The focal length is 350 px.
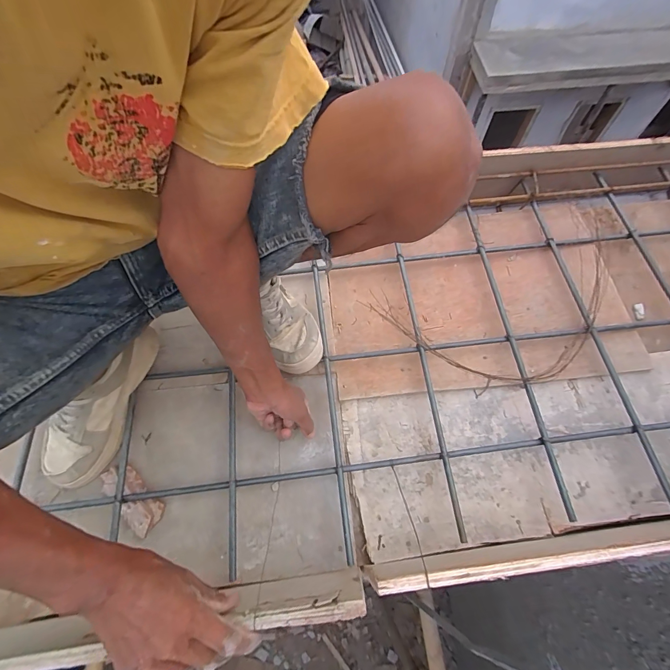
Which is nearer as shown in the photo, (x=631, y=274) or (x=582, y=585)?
(x=631, y=274)

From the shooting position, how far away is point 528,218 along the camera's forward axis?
75.6 cm

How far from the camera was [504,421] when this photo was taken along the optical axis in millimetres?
602

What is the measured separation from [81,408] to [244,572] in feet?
1.09

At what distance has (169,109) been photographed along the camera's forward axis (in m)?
0.22

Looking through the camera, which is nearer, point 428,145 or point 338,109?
point 428,145

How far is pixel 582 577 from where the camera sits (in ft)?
5.12

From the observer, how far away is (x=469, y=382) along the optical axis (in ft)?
2.03

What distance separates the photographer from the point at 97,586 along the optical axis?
29.1 cm

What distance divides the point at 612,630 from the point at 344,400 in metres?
1.76

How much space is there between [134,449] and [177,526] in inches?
5.47

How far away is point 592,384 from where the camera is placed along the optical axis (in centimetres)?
61.0

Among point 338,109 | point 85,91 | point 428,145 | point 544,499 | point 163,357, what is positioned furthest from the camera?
point 163,357

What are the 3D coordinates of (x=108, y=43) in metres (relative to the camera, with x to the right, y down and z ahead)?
(-0.112, -0.144, 0.175)

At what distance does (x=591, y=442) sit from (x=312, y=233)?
1.907 feet

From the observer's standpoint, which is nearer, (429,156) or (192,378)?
(429,156)

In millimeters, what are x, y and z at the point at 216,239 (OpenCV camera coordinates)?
(-102, -82, 305)

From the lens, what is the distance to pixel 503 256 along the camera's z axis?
0.72 metres

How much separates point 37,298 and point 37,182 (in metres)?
0.19

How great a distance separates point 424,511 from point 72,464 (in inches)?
20.98

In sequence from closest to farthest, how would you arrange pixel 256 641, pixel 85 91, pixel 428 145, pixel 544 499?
pixel 85 91, pixel 428 145, pixel 256 641, pixel 544 499

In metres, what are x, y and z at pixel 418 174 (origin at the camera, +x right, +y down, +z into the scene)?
(0.060, -0.115, 0.252)

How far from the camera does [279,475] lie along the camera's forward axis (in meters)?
0.55
